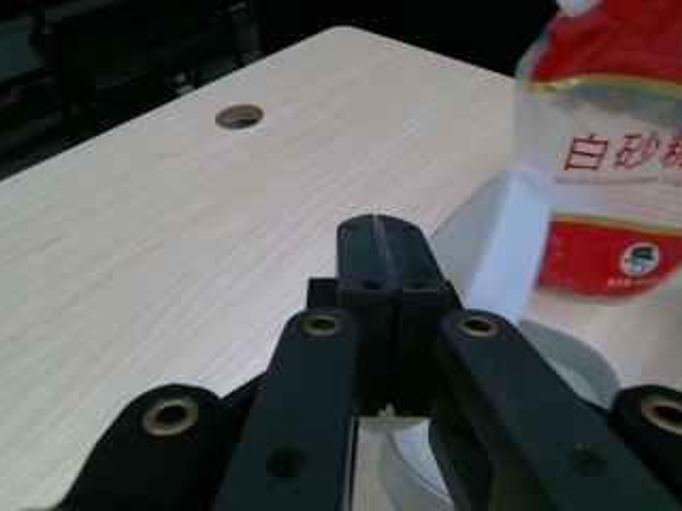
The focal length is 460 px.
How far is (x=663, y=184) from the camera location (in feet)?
0.821

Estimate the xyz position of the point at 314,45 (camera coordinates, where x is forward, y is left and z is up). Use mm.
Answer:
(589, 34, 268)

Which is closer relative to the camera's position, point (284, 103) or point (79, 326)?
point (79, 326)

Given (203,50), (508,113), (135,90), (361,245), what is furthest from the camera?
(203,50)

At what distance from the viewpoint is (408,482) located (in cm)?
14.0

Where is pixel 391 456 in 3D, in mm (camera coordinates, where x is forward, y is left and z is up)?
(142, -15, -62)

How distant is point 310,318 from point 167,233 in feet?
1.024

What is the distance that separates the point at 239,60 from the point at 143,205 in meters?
0.999

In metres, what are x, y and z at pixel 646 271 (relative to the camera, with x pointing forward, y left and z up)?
(0.279, -0.186, -0.010)

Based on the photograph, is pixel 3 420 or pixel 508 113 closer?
pixel 3 420

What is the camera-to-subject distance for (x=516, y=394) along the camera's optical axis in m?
0.061

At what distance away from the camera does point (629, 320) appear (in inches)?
11.54

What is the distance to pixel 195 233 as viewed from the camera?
1.182 ft

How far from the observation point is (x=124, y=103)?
1.144 meters

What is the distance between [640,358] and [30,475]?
1.139 ft

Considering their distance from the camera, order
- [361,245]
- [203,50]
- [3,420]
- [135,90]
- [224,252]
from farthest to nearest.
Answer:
[203,50], [135,90], [224,252], [3,420], [361,245]

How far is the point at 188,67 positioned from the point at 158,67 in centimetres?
7.7

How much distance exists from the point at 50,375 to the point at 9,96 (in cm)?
186.3

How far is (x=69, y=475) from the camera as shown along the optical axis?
23.9 centimetres

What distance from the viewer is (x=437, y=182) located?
39.3cm

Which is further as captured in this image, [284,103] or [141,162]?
[284,103]

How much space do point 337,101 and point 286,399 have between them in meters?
0.467

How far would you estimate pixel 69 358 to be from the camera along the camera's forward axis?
0.942 feet
